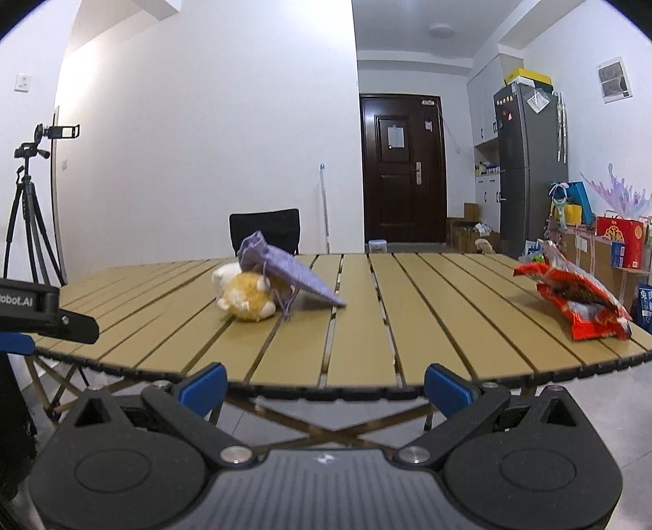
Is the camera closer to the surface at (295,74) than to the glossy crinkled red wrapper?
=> no
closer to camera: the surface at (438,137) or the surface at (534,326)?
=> the surface at (534,326)
